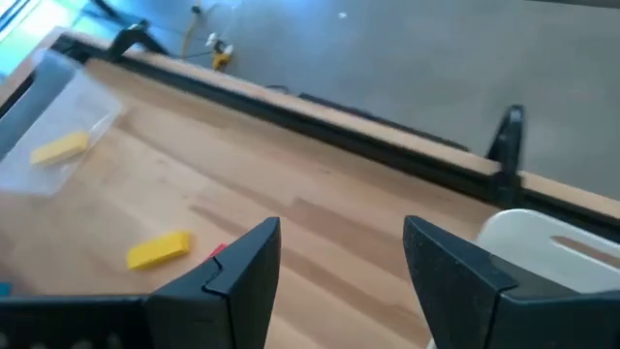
Operator: am i left of the yellow block at pixel (169, 246)
Reply YES or NO.
Robot: NO
Operator: Robot, how far up or down in your own frame do you need to shift to line up with the yellow block at pixel (169, 246)? Use a full sentence.
Robot: In the gripper's frame, the yellow block at pixel (169, 246)'s up/down displacement from the approach line is 146 millimetres down.
Operator: Suppose you drive the end effector forward by 400 millimetres. Would you still come up short of the yellow block at pixel (169, 246)? Reply YES or NO.
Robot: NO
